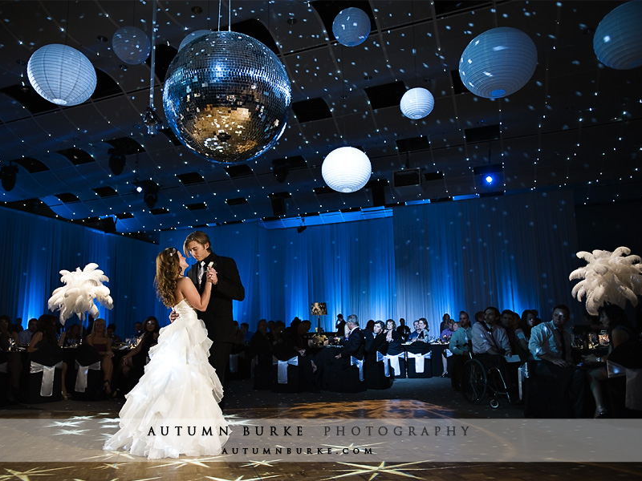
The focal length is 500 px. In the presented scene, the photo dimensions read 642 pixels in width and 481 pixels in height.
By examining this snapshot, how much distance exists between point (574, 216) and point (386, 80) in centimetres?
718

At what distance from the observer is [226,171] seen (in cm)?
1123

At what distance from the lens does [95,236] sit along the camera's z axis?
14812mm

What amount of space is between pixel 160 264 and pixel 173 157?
736 centimetres

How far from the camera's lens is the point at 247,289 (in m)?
15.1

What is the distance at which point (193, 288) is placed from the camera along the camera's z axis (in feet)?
10.8

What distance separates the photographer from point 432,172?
1136 centimetres

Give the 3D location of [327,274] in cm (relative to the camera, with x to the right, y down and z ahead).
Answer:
(20, 104, 1512)

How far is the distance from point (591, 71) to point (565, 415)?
5.01m

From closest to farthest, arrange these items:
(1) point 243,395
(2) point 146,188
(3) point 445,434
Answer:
(3) point 445,434, (1) point 243,395, (2) point 146,188

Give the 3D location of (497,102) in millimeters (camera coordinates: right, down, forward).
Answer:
(2838, -2233, 8077)

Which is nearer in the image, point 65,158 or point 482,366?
point 482,366

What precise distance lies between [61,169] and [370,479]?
10490 millimetres

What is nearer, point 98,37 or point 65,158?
point 98,37

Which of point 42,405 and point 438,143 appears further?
point 438,143

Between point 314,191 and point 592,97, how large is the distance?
21.0ft

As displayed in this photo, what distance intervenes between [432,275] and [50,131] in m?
9.33

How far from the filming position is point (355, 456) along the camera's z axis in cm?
308

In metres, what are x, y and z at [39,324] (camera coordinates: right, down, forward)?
(-4.11, 1.22, 7.13)

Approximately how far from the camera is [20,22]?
608 cm

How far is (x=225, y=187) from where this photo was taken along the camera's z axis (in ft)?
39.0

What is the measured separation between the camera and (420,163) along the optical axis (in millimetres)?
10582

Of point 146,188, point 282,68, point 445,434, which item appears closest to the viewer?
point 282,68
